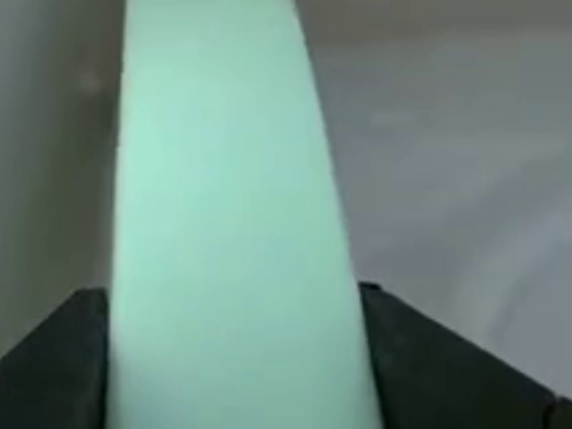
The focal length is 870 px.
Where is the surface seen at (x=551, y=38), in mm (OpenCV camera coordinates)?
(51, -35, 180)

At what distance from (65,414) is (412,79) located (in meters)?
0.125

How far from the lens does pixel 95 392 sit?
0.081 metres

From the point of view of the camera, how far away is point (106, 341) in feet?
0.293

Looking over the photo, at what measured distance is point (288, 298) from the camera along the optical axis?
9.4 cm

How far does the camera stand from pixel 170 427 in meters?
0.081

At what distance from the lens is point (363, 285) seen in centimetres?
10.9

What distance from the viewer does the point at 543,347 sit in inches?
6.35

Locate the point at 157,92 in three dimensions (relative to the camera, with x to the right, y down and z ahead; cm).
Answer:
(-1.8, -1.7, 11.7)

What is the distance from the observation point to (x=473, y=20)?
0.585 feet

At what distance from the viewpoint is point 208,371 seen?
86mm

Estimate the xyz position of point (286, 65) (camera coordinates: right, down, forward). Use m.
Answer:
(0.000, -0.021, 0.125)

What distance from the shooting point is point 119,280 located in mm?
93
